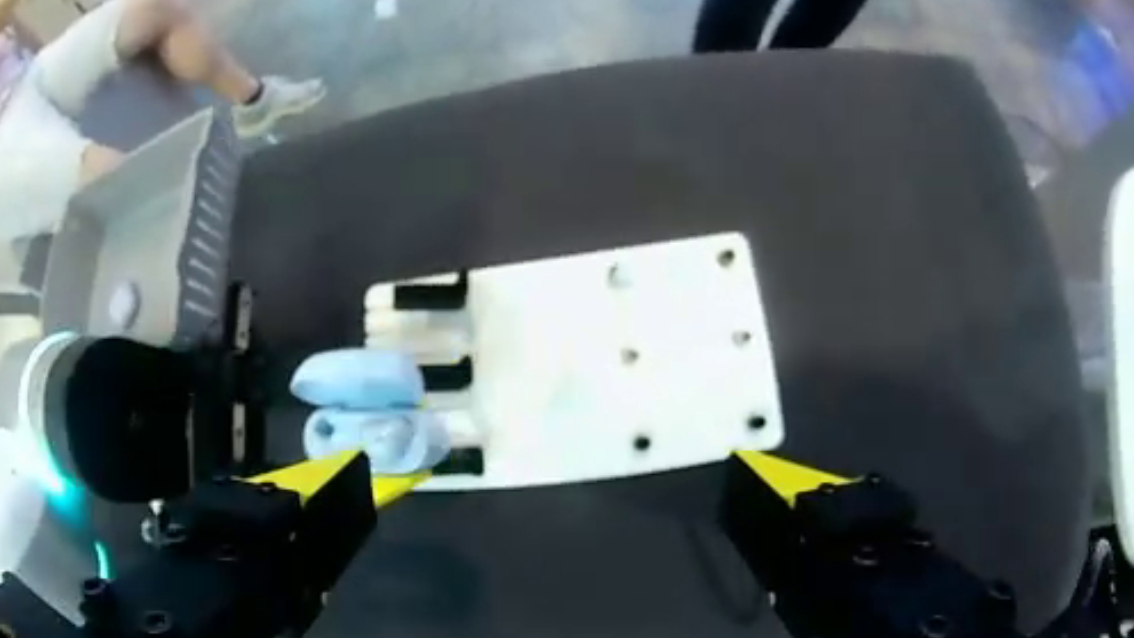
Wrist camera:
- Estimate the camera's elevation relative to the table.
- 33.7 centimeters
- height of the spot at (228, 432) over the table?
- 17.8 centimeters
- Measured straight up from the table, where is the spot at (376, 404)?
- 18.8 centimeters
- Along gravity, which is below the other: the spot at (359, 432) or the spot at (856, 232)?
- The spot at (856, 232)
